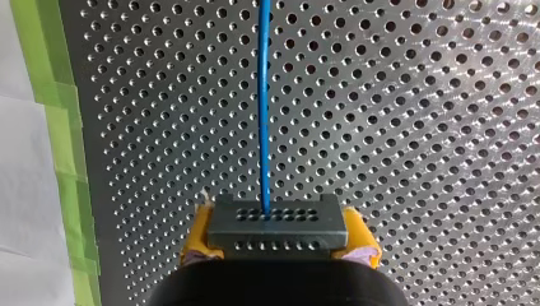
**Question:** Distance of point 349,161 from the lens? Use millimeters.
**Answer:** About 371 mm.

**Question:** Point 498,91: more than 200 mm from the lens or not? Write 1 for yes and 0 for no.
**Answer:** 1

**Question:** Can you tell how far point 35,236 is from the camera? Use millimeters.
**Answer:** About 506 mm.

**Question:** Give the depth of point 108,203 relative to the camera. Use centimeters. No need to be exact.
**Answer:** About 45 cm.

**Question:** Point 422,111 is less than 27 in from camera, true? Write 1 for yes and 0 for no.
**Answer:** 1

